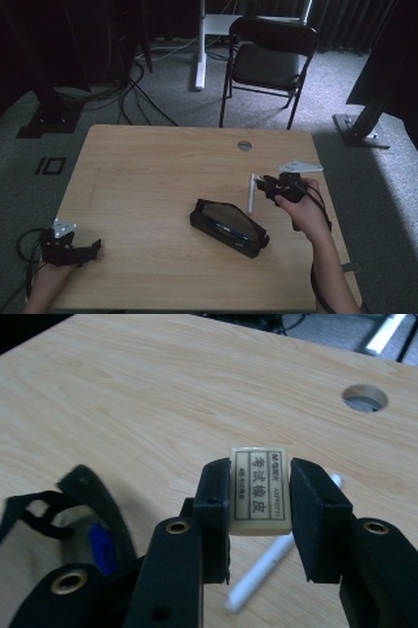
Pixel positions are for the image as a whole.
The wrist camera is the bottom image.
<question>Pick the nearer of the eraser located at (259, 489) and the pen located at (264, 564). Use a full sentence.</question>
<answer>Between the eraser located at (259, 489) and the pen located at (264, 564), the lens is nearest to the eraser.</answer>
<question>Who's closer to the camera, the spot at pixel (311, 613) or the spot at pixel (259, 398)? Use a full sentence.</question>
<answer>Looking at the spot at pixel (311, 613) and the spot at pixel (259, 398), what sits nearer the lens is the spot at pixel (311, 613).</answer>
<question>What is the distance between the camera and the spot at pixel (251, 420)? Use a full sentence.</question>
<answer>The camera is separated from the spot at pixel (251, 420) by 31.8 centimeters.</answer>
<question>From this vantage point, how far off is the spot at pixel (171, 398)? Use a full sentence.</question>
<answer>From where the picture was taken, the spot at pixel (171, 398) is about 36.4 centimeters away.</answer>
